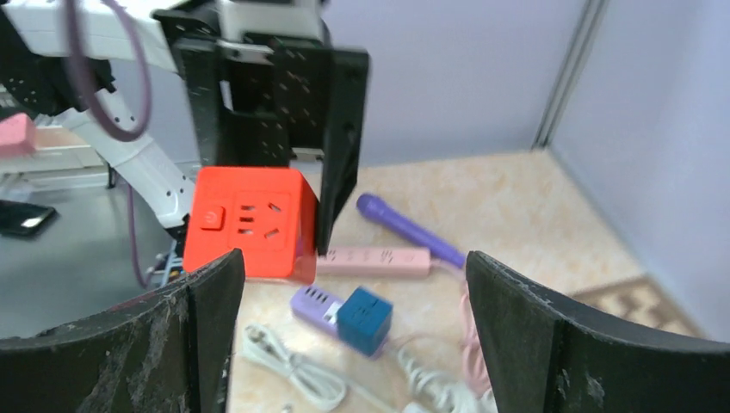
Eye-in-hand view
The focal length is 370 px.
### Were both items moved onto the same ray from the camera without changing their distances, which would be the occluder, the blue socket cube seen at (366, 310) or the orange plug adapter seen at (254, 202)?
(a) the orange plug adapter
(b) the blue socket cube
(a) the orange plug adapter

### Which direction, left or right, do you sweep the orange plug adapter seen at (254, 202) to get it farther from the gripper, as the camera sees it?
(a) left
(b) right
(a) left

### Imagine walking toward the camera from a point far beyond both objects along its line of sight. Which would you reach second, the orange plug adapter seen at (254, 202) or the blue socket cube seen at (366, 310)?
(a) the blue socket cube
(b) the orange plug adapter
(b) the orange plug adapter

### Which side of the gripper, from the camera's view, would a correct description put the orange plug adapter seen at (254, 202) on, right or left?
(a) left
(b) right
(a) left

